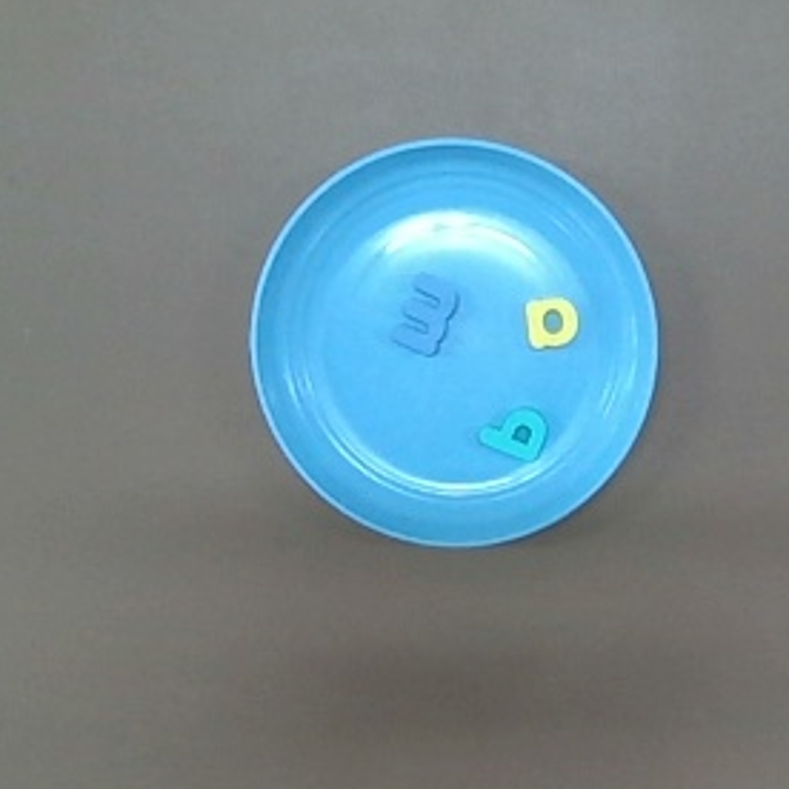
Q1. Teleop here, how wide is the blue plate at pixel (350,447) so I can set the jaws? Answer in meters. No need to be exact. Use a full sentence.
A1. Side to side, the width of the blue plate at pixel (350,447) is about 0.20m.

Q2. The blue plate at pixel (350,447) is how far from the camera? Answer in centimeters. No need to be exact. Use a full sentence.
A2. The depth of the blue plate at pixel (350,447) is 56cm.

